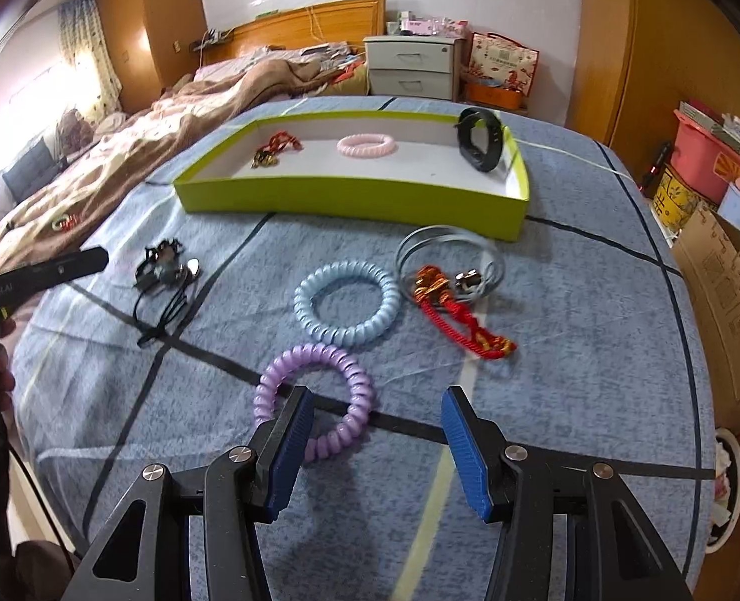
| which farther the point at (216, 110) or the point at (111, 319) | the point at (216, 110) |
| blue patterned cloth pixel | (552, 372) |
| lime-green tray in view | true |
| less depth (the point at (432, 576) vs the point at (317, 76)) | the point at (432, 576) |
